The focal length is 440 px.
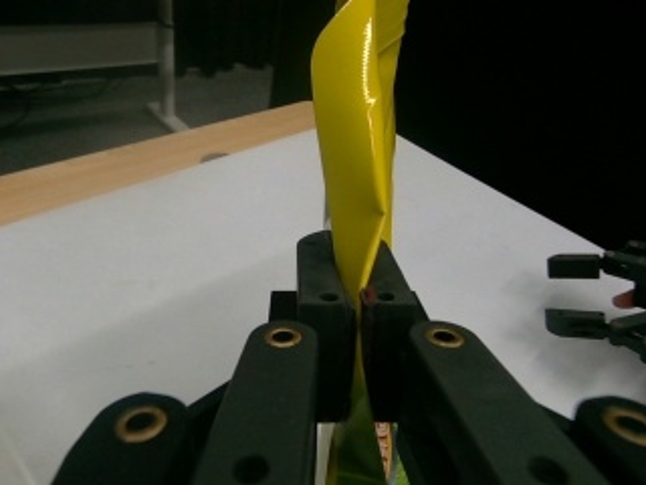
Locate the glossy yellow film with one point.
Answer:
(360, 152)

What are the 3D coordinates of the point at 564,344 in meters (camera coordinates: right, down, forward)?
(0.203, 0.086, 0.382)

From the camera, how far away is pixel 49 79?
1.735 m

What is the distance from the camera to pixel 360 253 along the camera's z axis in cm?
9.1

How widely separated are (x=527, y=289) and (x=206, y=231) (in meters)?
0.305

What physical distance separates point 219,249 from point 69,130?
152.3 centimetres

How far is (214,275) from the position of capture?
35.0cm

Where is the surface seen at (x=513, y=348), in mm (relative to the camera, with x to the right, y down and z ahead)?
(154, 86, 365)

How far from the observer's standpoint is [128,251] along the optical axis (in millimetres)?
348

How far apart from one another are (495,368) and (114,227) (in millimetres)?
364

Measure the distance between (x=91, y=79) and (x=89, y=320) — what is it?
195.0 centimetres

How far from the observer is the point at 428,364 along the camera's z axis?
67 millimetres

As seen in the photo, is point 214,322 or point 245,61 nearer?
point 214,322

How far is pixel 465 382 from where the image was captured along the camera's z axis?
0.205 ft

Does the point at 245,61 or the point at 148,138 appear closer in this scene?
the point at 148,138

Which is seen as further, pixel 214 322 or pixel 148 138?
pixel 148 138

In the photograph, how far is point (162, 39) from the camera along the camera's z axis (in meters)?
1.553

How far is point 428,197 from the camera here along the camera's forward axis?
1.678 ft
